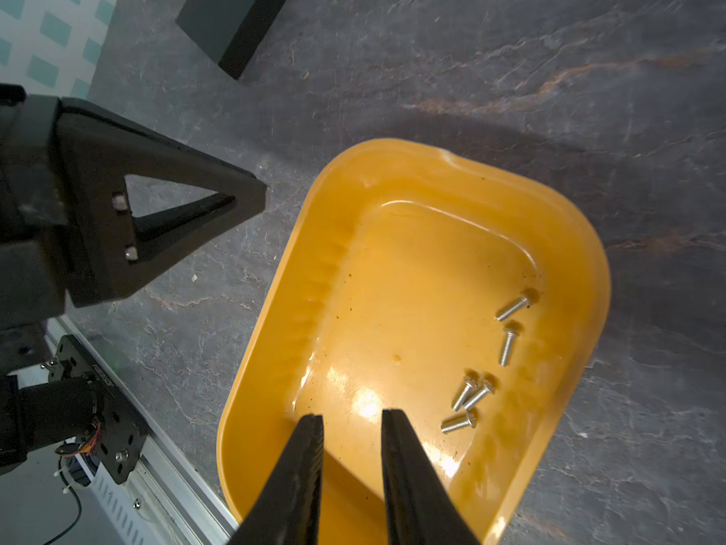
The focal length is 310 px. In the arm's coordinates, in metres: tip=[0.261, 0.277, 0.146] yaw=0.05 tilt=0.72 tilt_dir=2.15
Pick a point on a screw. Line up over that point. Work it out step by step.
Screw: pixel (457, 423)
Going straight down, the gripper lands at: (431, 367)
Offset right in the picture ≈ 0.016 m
Offset up in the picture ≈ -0.033 m
Picture right, in the arm's axes = (cos(yaw), sin(yaw)) = (cos(0.05), sin(0.05)) = (0.999, 0.050)
Picture up, in the arm's axes = (-sin(yaw), cos(yaw)) = (-0.050, 0.999)
Move = offset right × picture right + offset up × picture up = 0.016 × (0.999, 0.050) + (-0.033) × (-0.050, 0.999) = (0.018, -0.032) m
New position = tip + move = (0.261, 0.277) + (0.018, -0.032) = (0.279, 0.245) m
Distance to move = √(0.018² + (-0.032)²) = 0.037 m
Lined up to begin with (within 0.02 m)? 0.037 ≥ 0.02, so no
